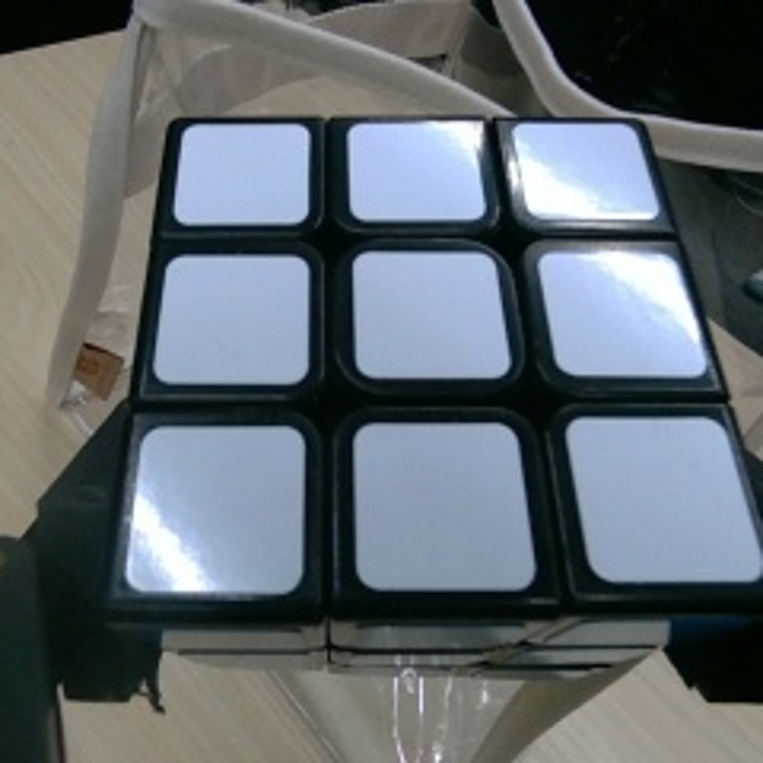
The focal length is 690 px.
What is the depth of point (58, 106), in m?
0.453
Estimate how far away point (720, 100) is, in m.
1.824
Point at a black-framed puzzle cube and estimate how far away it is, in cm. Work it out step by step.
Position in the image: (430, 488)
Edge pixels: (131, 397), (726, 397)
Span in the image = 726 − 131 = 595 px
Actual span ≈ 6.2 cm
Depth = focal length × actual span / span in the image = 690 × 6.2 / 595 = 7.2 cm
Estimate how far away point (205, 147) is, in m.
0.088
